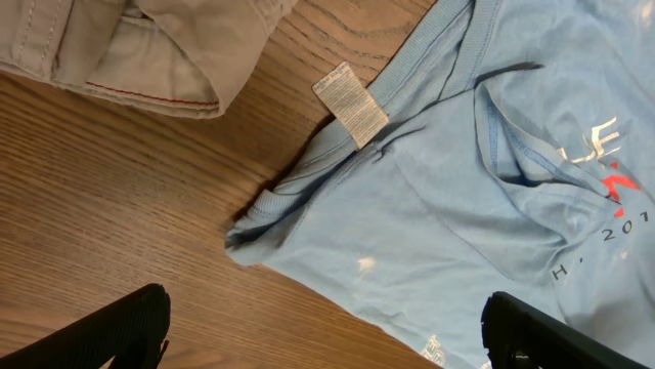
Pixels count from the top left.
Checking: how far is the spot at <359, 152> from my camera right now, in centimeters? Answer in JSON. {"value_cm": 21.3}
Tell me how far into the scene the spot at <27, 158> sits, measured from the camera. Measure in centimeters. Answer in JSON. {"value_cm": 18.2}
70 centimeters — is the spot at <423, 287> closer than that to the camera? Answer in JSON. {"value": true}
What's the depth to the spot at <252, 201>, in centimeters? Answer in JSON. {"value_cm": 22.2}
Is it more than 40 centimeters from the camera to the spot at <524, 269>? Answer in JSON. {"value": false}
